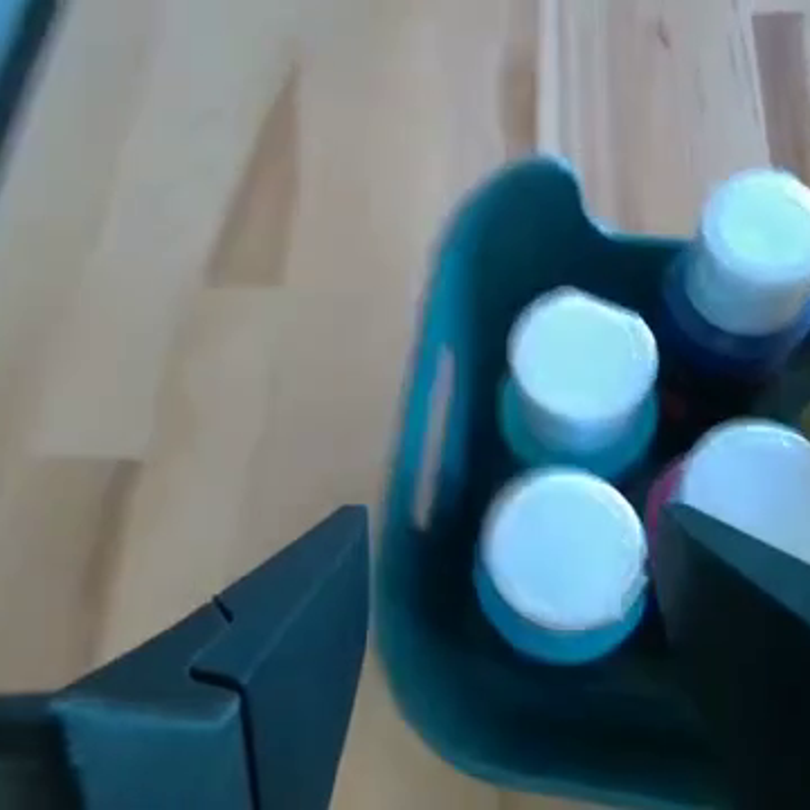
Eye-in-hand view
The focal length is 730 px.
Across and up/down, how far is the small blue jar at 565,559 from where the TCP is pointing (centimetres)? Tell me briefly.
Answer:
Slide 0.8 cm to the right and 1.2 cm down.
